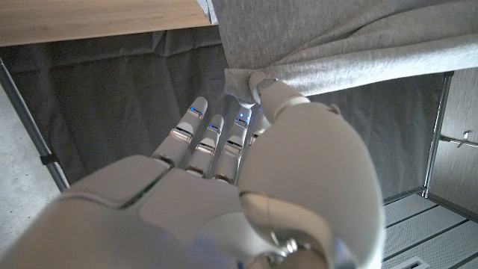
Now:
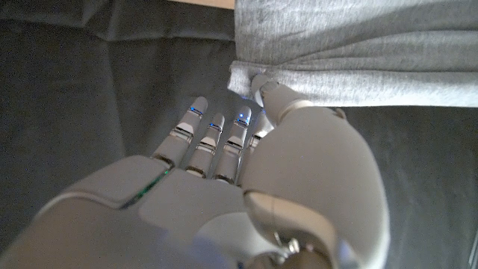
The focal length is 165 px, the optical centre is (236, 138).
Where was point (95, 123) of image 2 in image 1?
[165, 101]
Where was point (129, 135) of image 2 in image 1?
[182, 106]
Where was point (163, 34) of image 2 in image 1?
[192, 46]
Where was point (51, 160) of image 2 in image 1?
[147, 123]
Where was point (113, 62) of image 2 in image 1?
[169, 67]
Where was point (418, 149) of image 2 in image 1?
[371, 91]
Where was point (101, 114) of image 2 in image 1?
[167, 96]
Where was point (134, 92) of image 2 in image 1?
[181, 81]
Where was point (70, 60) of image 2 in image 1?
[150, 70]
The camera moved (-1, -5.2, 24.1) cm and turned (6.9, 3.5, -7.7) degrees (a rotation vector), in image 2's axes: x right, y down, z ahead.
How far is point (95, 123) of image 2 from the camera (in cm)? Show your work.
Match in image 1: (165, 101)
Lens distortion: small
Corrected for the turn = (165, 101) rotated by (-6.9, -3.5, 7.7) degrees = (159, 111)
Shift in x = 159 - 95 = 64 px
Pixels from centre = 159 - 236 = -77 px
Depth = (focal length × move right - pixels from centre × move ahead) / shift = (165 × (-1) - (-77) × 24.1) / 64 = (-165 - (-1855.7)) / 64 = 1690.7 / 64 = 26.4 cm
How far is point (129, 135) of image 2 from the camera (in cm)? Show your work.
Match in image 1: (182, 106)
Lens distortion: small
Corrected for the turn = (182, 106) rotated by (-6.9, -3.5, 7.7) degrees = (175, 118)
Shift in x = 175 - 129 = 46 px
Pixels from centre = 175 - 236 = -61 px
Depth = (focal length × move right - pixels from centre × move ahead) / shift = (165 × (-1) - (-61) × 24.1) / 46 = (-165 - (-1470.1)) / 46 = 1305.1 / 46 = 28.4 cm
